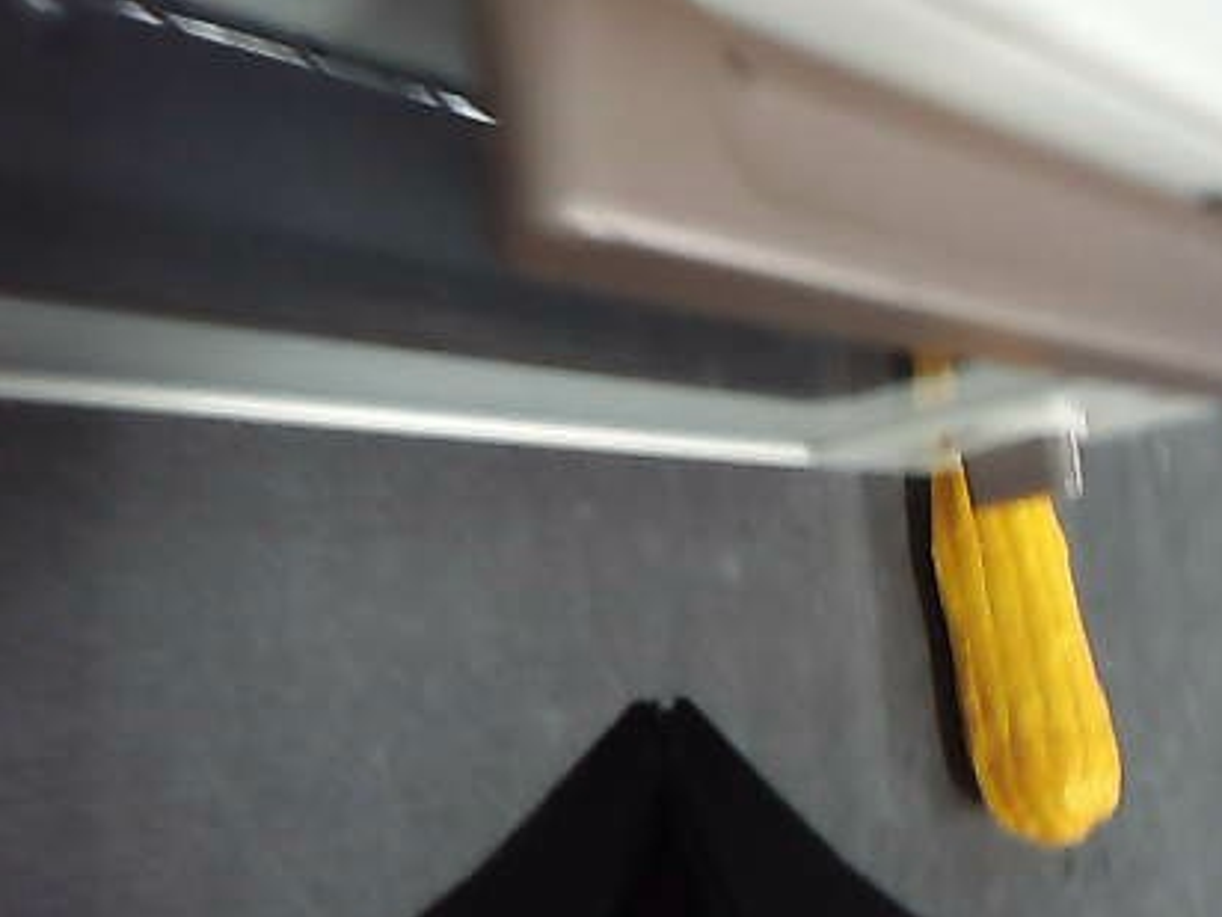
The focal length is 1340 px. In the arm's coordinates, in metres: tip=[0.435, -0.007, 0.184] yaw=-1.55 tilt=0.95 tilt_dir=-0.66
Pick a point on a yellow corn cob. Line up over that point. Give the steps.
Yellow corn cob: pixel (1036, 710)
Spot straight below the gripper: (54, 869)
Error right in the image ≈ 0.270 m
Error up in the image ≈ 0.051 m
Image right, in the arm's axes = (cos(yaw), sin(yaw)) = (cos(-1.55), sin(-1.55)) = (0.021, -1.000)
Image up, in the arm's axes = (-sin(yaw), cos(yaw)) = (1.000, 0.021)
Move = error right · image right + error up · image up = 0.270 · (0.021, -1.000) + 0.051 · (1.000, 0.021) = (0.057, -0.269) m
Target = tip + move = (0.435, -0.007) + (0.057, -0.269) = (0.492, -0.276) m
Distance to move = √(0.057² + (-0.269)²) = 0.275 m
Lined up already (within 0.02 m)? 0.275 ≥ 0.02, so no
